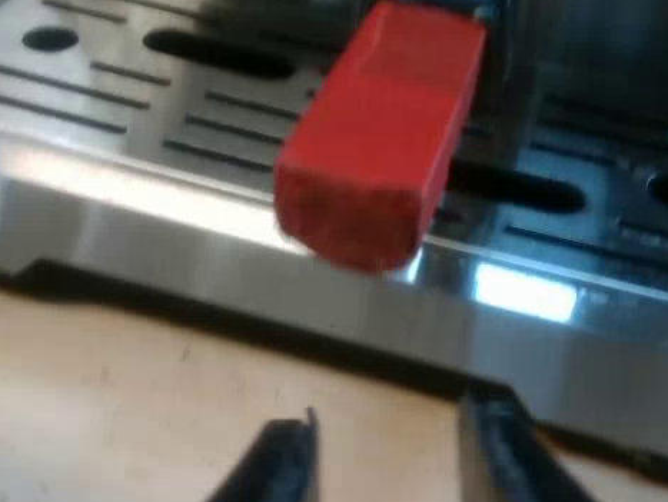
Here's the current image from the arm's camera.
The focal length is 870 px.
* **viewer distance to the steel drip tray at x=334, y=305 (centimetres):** 26.0
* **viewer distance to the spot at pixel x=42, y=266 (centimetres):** 29.1
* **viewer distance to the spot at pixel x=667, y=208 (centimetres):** 27.0
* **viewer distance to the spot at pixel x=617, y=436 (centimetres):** 24.8
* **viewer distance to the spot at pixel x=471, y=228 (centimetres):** 25.8
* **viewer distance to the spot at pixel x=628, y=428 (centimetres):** 24.5
